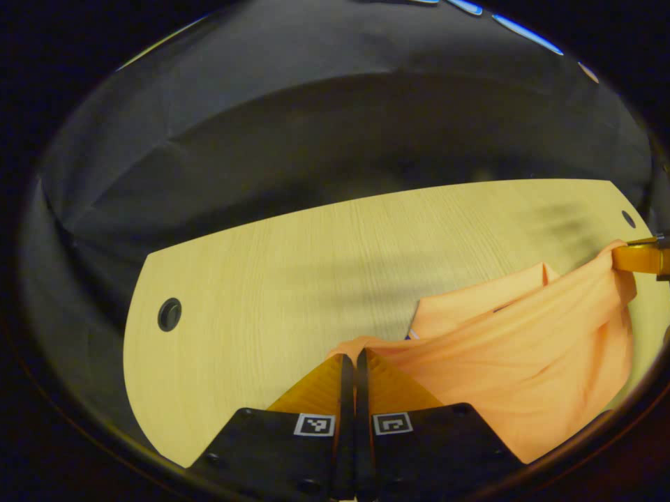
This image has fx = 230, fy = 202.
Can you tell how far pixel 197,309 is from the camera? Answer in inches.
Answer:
The camera is 8.8 inches from pixel 197,309.
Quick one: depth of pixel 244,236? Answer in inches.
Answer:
Its depth is about 11.4 inches.
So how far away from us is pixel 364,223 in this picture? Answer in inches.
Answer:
Close to 10.3 inches.
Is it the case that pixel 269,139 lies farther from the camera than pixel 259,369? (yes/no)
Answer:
Yes
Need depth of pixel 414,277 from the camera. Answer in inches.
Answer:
8.0 inches, roughly.
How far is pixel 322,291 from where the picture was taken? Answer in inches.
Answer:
Pixel 322,291 sits about 8.4 inches away.
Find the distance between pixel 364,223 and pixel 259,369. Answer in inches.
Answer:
Close to 8.4 inches.
